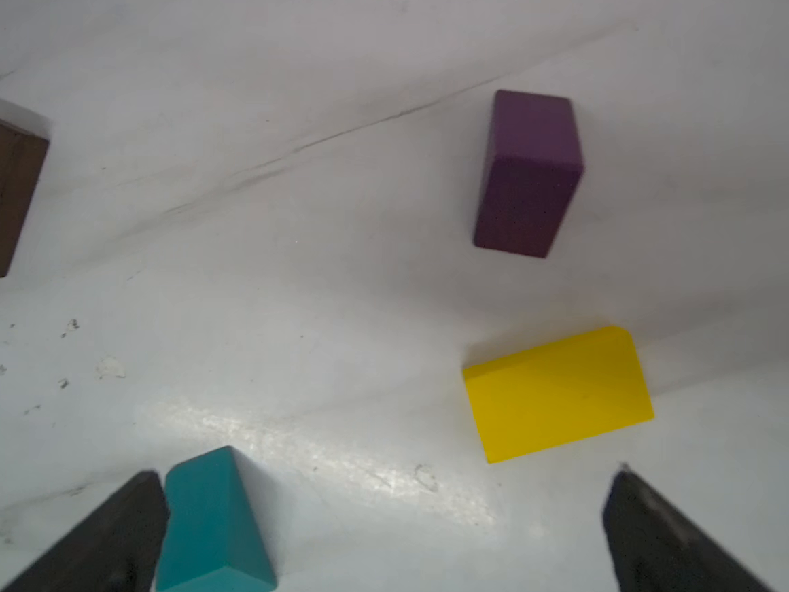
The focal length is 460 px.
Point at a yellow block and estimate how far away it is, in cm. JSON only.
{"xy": [559, 393], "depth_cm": 16.1}
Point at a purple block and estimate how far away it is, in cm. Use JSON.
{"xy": [529, 172], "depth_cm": 15.0}
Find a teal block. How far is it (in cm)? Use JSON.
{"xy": [213, 529], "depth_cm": 16.8}
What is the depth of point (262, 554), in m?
0.184
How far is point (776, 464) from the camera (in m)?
0.168
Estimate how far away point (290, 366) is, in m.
0.187
